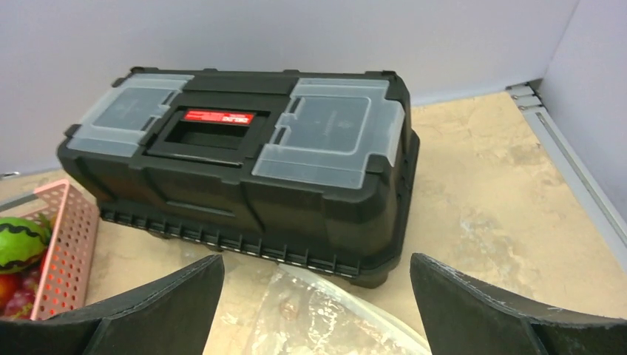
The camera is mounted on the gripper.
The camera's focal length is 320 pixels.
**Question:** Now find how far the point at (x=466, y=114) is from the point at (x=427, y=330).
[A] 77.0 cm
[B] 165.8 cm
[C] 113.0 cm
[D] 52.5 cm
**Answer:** D

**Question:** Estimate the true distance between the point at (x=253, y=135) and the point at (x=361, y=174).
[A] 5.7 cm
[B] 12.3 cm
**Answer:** B

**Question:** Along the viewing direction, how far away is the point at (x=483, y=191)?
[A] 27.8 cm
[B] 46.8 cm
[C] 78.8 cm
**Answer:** B

